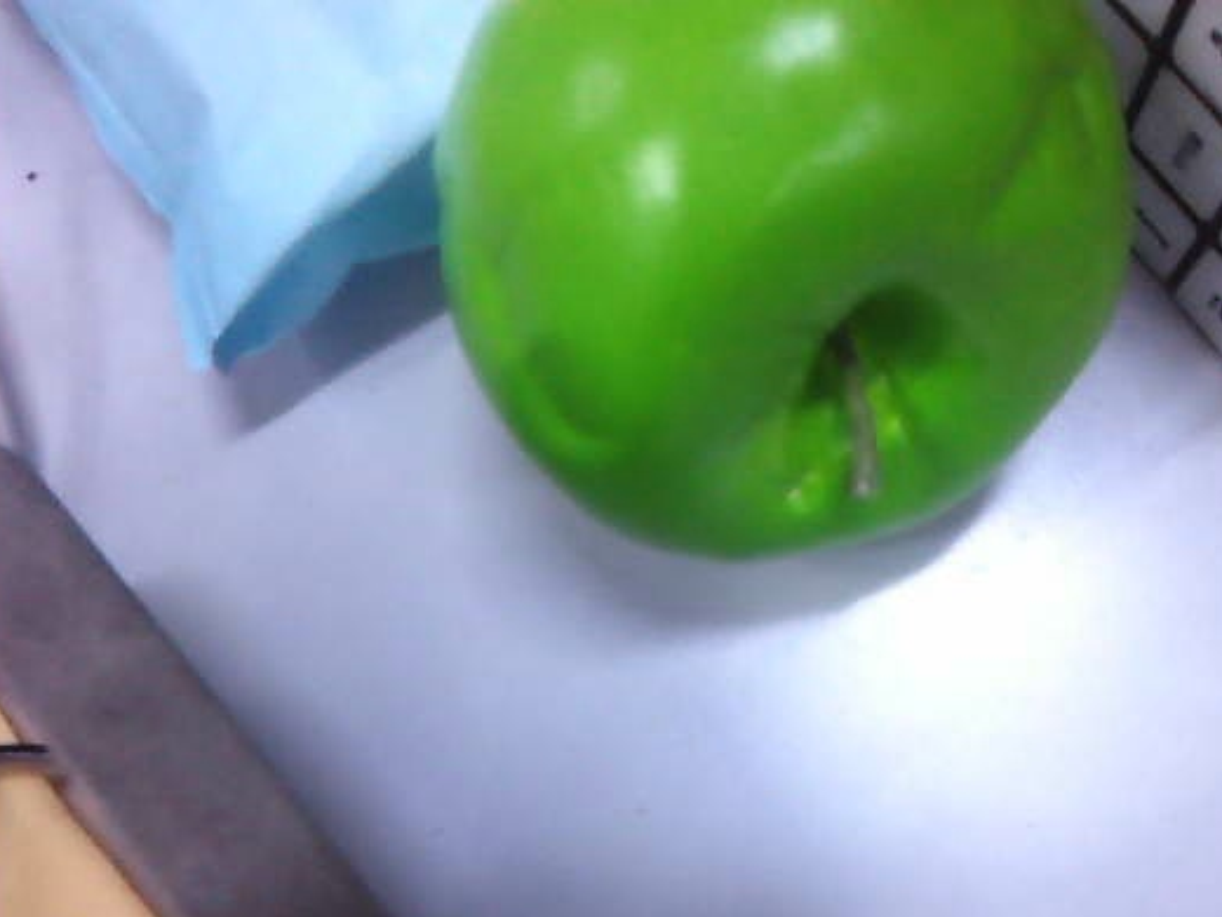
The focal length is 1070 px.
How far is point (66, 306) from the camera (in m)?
0.183
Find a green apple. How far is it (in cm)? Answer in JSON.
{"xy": [786, 257], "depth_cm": 9.7}
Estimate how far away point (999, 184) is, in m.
0.099
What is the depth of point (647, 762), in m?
0.158
